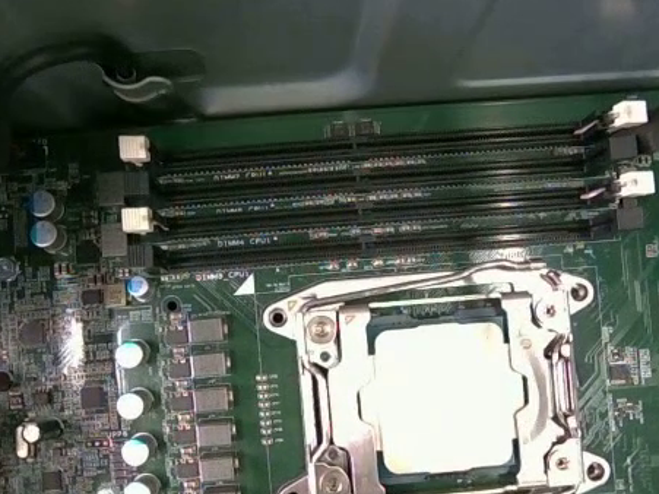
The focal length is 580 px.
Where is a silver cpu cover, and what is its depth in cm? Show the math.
Position in the image: (466, 392)
Endpoints: (303, 409), (574, 379)
Size in pixels = sqrt((574 - 303)^2 + (409 - 379)^2) = 273 px
Physical size ≈ 8.3 cm
Distance from the camera = focal length * physical size / size in pixels = 580 * 8.3 / 273 = 17.6 cm
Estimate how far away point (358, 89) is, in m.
0.173
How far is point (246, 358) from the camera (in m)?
0.177
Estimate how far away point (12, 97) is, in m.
0.157
